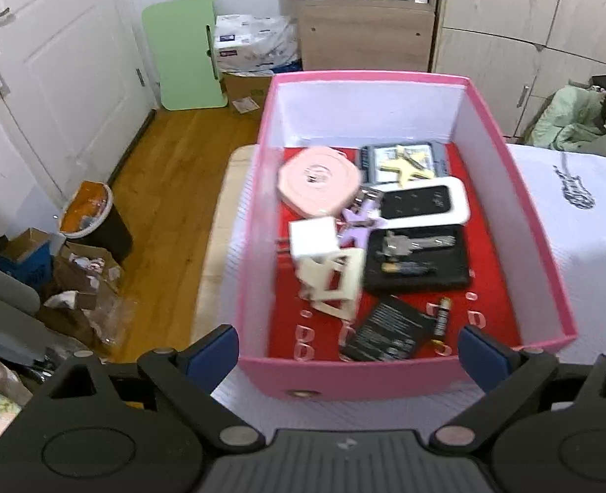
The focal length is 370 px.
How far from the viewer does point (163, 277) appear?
123.5 centimetres

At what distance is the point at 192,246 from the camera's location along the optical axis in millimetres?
1296

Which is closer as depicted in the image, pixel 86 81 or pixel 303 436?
pixel 303 436

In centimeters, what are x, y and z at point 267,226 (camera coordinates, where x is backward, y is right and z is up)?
(-30.3, -2.9, 1.6)

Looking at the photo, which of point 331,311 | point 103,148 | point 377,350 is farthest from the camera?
point 103,148

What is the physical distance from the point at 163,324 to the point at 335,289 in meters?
0.995

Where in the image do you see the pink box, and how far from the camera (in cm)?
(364, 377), 20.3 cm

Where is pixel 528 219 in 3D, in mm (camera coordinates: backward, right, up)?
(-238, 168, 21)

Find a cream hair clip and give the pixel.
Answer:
(332, 284)

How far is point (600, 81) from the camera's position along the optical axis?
908mm

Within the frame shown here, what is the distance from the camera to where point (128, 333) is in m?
1.130

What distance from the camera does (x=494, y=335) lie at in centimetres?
25.7

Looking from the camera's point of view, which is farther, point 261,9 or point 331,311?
point 261,9

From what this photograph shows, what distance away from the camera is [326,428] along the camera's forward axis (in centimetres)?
26.0

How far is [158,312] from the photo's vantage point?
1.162 meters

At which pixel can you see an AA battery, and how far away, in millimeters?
(441, 321), 268 millimeters

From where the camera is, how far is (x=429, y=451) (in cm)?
5.5

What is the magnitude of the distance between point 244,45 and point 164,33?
542mm

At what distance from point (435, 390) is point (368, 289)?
99 millimetres

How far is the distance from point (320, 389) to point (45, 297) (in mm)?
1114
